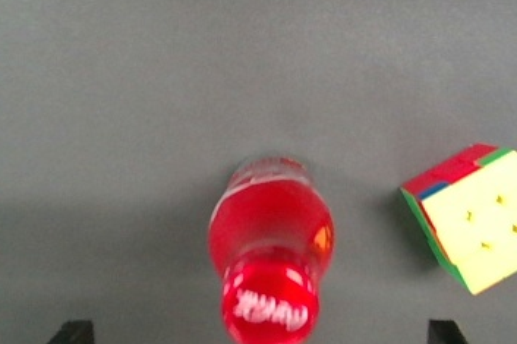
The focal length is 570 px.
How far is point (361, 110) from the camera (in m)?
0.335
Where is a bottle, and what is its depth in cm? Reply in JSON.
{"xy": [271, 262], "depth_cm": 15.9}
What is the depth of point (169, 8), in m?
0.326
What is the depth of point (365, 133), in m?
0.336
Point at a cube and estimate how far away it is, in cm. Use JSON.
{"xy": [481, 220], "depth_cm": 28.8}
